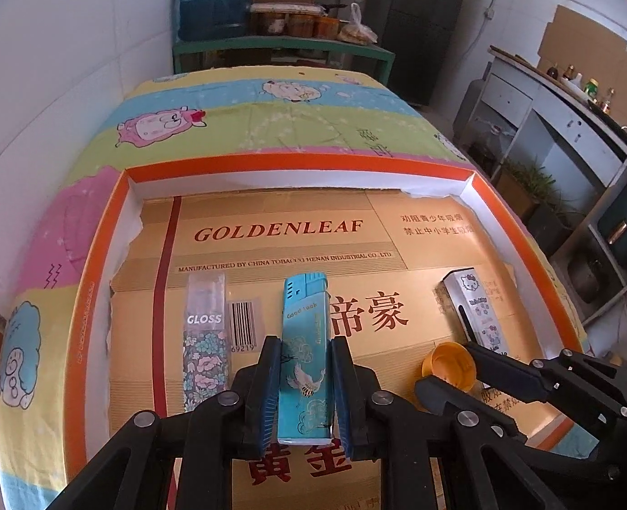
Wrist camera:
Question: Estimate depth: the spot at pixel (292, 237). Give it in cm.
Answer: Approximately 17.8cm.

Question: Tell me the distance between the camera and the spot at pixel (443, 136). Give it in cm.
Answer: Approximately 35.8cm.

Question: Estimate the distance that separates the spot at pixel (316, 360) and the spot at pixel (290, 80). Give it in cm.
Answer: Approximately 45.6cm.

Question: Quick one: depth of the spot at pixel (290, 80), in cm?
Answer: Approximately 41.2cm.

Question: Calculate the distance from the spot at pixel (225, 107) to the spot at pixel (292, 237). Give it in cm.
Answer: Approximately 24.1cm.

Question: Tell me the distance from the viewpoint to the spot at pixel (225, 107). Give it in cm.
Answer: Approximately 30.9cm.

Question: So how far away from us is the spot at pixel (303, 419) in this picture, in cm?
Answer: Approximately 10.1cm.

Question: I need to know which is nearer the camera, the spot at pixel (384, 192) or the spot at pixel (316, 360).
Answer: The spot at pixel (316, 360).

